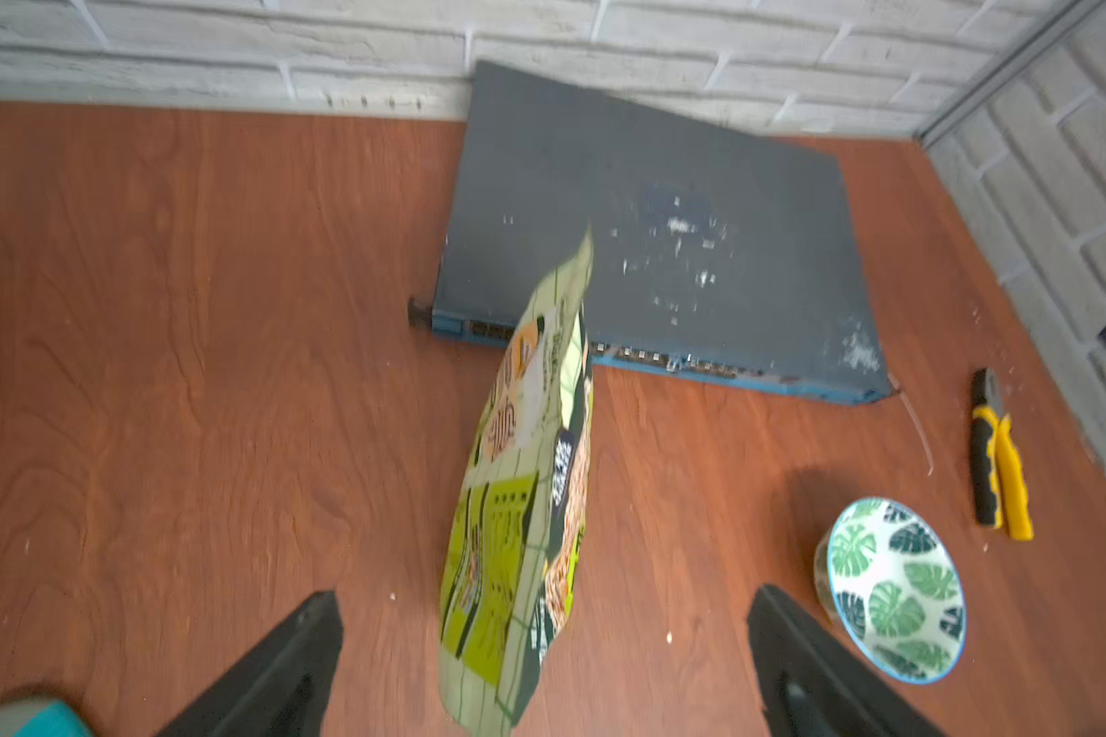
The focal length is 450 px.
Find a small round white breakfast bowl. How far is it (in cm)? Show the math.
Pixel: (886, 576)
Edges: (850, 635), (943, 546)
Span in the image = sqrt((943 - 850)^2 + (635 - 546)^2) = 129 px
Actual span ≈ 10.4 cm
Distance = focal length * actual span / span in the image = 450 * 10.4 / 129 = 36.3 cm
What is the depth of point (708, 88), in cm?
56.3
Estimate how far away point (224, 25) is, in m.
0.40
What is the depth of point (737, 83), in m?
0.56
